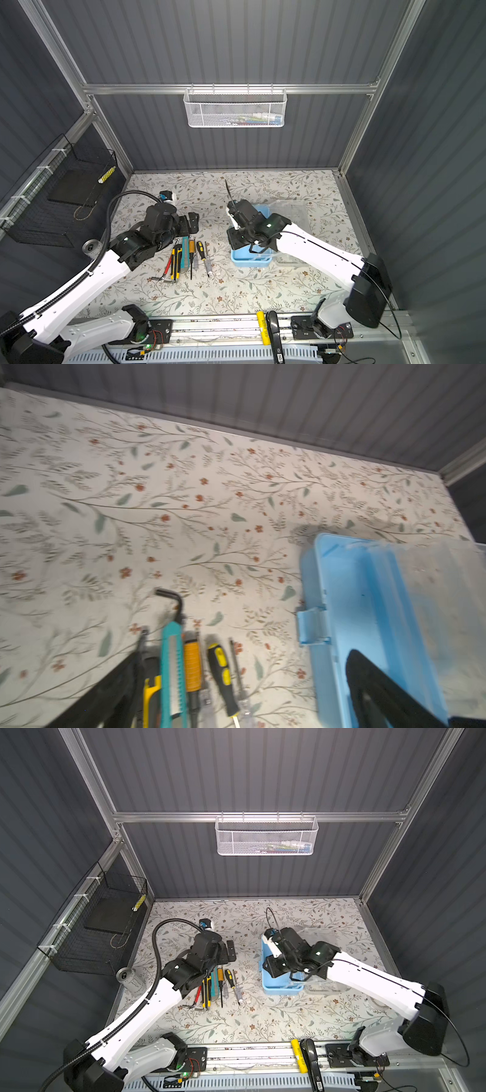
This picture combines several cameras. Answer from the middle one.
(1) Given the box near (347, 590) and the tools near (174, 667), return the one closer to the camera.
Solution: the tools
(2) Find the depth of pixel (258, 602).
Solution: about 0.340 m
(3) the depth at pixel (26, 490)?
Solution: about 0.323 m
